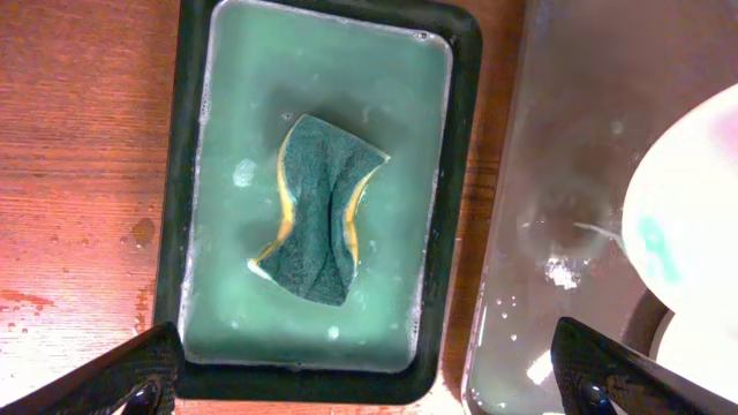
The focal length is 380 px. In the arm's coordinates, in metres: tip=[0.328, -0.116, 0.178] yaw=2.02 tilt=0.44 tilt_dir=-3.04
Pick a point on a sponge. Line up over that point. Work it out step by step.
Sponge: pixel (321, 208)
Spot straight below the gripper: (331, 246)
Offset right in the image ≈ -0.007 m
Offset up in the image ≈ 0.027 m
Image right, in the arm's axes = (cos(yaw), sin(yaw)) = (cos(2.02), sin(2.02)) = (-0.434, 0.901)
Image up, in the arm's axes = (-sin(yaw), cos(yaw)) = (-0.901, -0.434)
Move = offset right × image right + offset up × image up = -0.007 × (-0.434, 0.901) + 0.027 × (-0.901, -0.434) = (-0.021, -0.018) m
Goal = tip + move = (0.328, -0.116) + (-0.021, -0.018) = (0.307, -0.134) m
Distance to move = √((-0.021)² + (-0.018)²) = 0.028 m
Lined up already (within 0.02 m)? 0.028 ≥ 0.02, so no
